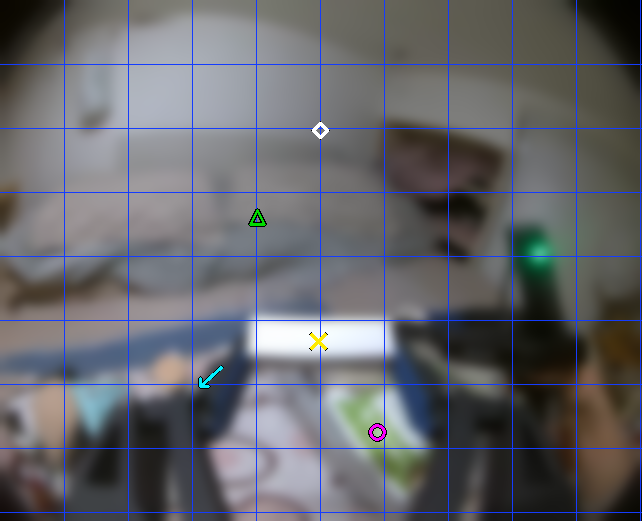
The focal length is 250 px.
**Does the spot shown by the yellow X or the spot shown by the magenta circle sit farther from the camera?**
spot shown by the magenta circle

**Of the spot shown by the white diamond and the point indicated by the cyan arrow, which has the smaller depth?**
point indicated by the cyan arrow

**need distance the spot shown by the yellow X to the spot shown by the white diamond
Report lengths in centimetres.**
126.5

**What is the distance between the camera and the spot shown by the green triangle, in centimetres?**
73.5

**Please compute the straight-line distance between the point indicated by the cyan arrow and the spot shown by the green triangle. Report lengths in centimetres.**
71.4

